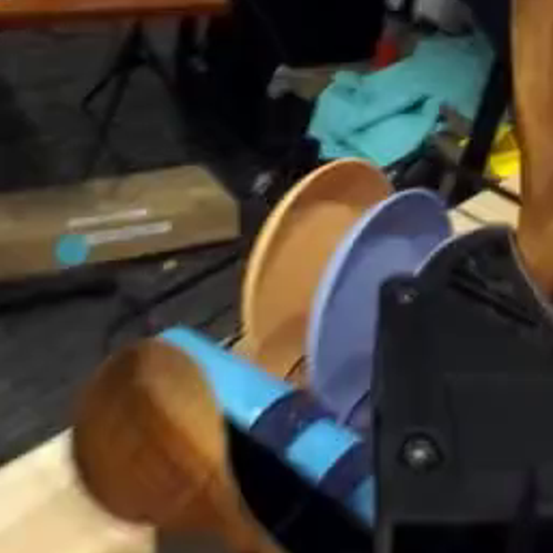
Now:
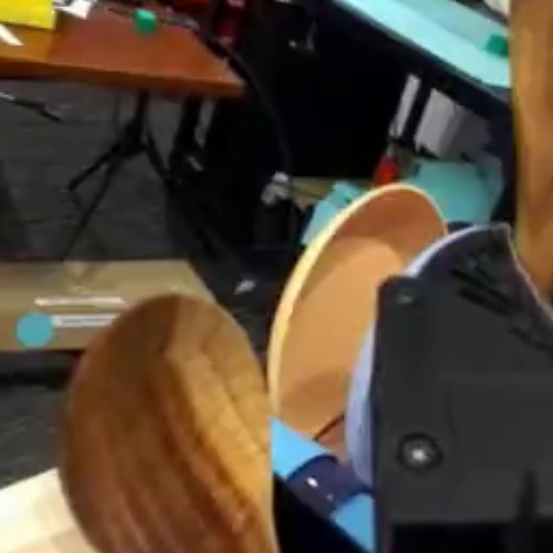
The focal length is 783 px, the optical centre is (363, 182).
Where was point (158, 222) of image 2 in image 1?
[171, 128]
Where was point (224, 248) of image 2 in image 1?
[236, 142]
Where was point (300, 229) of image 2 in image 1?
[306, 119]
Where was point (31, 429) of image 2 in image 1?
[86, 337]
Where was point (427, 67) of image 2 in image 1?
out of view
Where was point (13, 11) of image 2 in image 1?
out of view
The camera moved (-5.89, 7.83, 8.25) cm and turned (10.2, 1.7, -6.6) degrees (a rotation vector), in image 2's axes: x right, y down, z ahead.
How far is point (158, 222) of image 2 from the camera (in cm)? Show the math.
In image 1: (171, 128)
Lens distortion: small
Without the rotation = (171, 128) rotated by (-10.2, -1.7, 6.6) degrees = (145, 244)
Parallax in y = 244 - 222 = 22 px
Pixels from centre = 244 - 182 = 62 px
Depth = (focal length * move down - pixels from centre * move ahead) / parallax = (783 * 7.83 - 62 * 8.25) / 22 = (6130.89 - 511.5) / 22 = 5619.39 / 22 = 255.4 cm
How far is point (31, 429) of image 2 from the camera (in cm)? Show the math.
In image 1: (86, 337)
Lens distortion: small
Without the rotation = (86, 337) rotated by (-10.2, -1.7, 6.6) degrees = (20, 454)
Parallax in y = 454 - 429 = 25 px
Pixels from centre = 454 - 182 = 272 px
Depth = (focal length * move down - pixels from centre * move ahead) / parallax = (783 * 7.83 - 272 * 8.25) / 25 = (6130.89 - 2244) / 25 = 3886.89 / 25 = 155.5 cm
